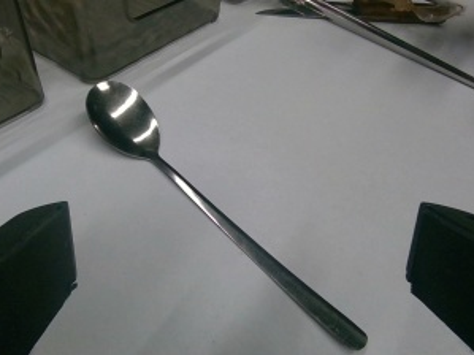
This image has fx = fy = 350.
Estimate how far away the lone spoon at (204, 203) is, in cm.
17.9
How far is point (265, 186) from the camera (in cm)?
19.1
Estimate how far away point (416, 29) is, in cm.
34.5
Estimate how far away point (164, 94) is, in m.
0.231
